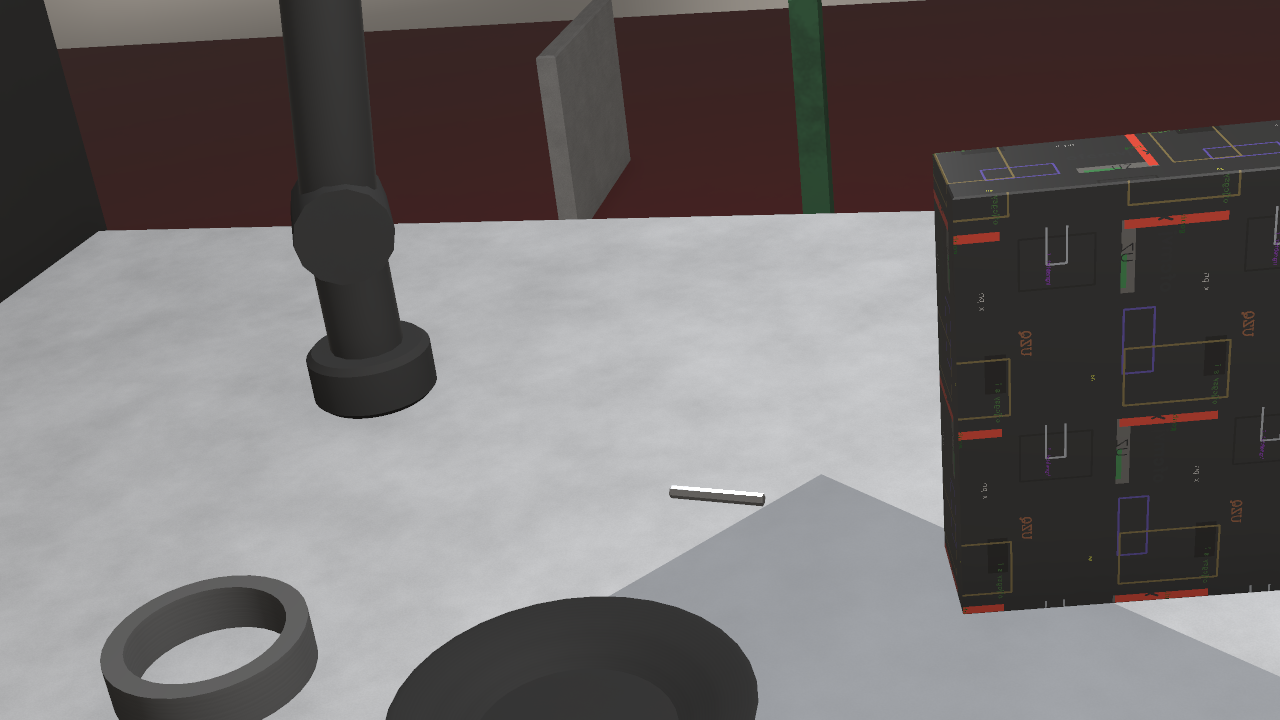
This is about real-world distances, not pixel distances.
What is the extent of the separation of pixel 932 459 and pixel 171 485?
1.447 feet

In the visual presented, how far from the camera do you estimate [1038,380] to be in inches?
26.32

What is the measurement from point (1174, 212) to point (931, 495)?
0.238m

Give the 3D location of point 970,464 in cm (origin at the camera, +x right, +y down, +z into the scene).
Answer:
(14.4, 4.6, 68.7)

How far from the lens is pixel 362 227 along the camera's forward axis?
0.927m

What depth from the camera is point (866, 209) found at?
3.343 metres

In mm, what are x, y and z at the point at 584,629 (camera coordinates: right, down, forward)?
(-26, 124, 724)

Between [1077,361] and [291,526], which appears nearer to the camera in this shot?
[1077,361]

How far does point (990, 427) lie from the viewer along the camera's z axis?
67.9cm

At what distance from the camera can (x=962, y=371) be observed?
66.8 cm

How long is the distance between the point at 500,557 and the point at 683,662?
0.504 feet

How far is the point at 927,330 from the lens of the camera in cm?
100.0

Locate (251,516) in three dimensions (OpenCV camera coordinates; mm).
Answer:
(-218, 88, 882)

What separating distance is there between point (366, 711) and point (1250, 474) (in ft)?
1.332

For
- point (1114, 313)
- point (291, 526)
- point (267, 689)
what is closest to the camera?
point (1114, 313)

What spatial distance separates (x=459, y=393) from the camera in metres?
0.993

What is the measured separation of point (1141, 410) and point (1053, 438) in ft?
0.127

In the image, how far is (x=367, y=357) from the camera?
3.189 ft

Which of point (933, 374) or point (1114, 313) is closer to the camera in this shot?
point (1114, 313)

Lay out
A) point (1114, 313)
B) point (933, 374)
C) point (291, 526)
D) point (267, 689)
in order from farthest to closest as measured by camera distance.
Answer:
point (933, 374) > point (291, 526) > point (267, 689) > point (1114, 313)

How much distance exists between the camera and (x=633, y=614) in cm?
72.3

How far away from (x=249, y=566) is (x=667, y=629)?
25.2 cm
